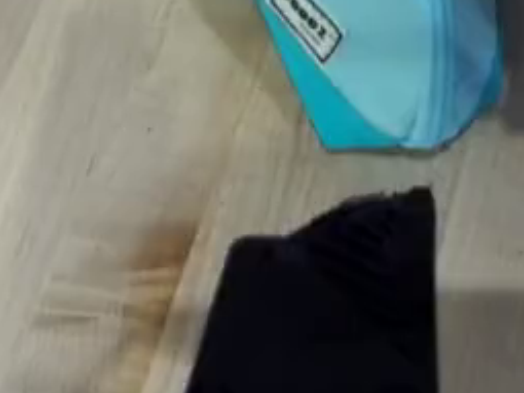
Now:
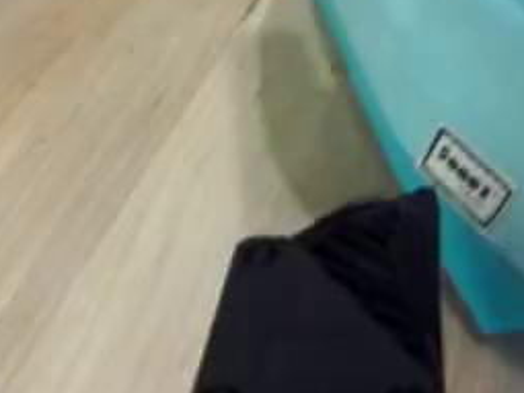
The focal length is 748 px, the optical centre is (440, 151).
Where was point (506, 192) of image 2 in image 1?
[338, 35]
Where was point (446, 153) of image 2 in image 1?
out of view
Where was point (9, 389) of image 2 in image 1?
out of view
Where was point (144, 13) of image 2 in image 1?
out of view
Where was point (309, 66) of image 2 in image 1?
out of view
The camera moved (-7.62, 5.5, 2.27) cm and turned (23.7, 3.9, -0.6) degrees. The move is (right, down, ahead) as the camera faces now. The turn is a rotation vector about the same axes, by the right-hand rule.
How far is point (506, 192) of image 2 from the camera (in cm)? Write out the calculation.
In image 1: (338, 35)
Lens distortion: small
Corrected for the turn = (338, 35) rotated by (-23.7, -3.9, 0.6) degrees = (282, 349)
Parallax in x = 282 - 506 = -224 px
Pixels from centre = 282 - 440 = -158 px
Depth = (focal length * move right - pixels from centre * move ahead) / parallax = (748 * (-7.62) - (-158) * 2.27) / (-224) = (-5699.76 - (-358.66)) / (-224) = -5341.1 / (-224) = 23.8 cm
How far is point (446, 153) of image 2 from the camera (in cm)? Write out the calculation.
In image 1: out of view, so can't triangulate
Estimated depth: about 24.6 cm
